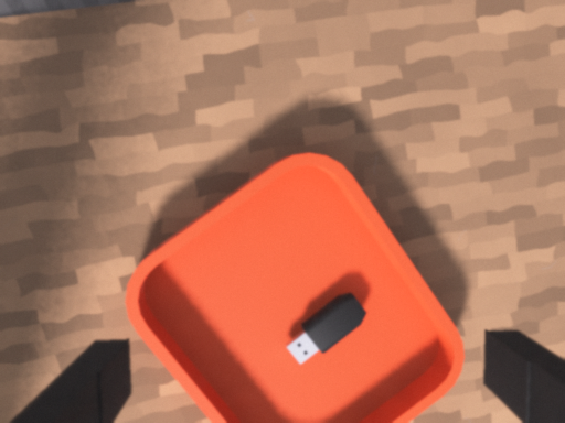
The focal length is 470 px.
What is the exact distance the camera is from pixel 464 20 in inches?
9.23

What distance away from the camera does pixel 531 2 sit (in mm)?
238

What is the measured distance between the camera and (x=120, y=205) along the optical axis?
0.225 m

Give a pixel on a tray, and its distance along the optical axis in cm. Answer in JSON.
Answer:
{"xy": [276, 285], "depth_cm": 23.5}

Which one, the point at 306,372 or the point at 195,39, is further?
the point at 306,372

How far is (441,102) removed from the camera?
0.238 metres

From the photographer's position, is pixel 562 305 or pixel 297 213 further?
pixel 562 305

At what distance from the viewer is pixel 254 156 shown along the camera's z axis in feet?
0.754

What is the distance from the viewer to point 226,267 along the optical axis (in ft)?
0.759

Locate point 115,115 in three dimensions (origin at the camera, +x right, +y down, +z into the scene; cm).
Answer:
(-7.9, -4.5, 22.0)

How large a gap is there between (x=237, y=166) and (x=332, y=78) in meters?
0.064

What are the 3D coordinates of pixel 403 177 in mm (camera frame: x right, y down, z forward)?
(62, -17, 240)

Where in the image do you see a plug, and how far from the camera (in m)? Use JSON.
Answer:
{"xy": [327, 326], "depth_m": 0.231}

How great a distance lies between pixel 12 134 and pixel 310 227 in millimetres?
147

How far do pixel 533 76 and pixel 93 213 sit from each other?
9.17 inches

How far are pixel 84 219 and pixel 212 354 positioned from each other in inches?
3.59

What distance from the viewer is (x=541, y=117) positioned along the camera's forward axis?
0.245 m

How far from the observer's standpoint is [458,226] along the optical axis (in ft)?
0.810
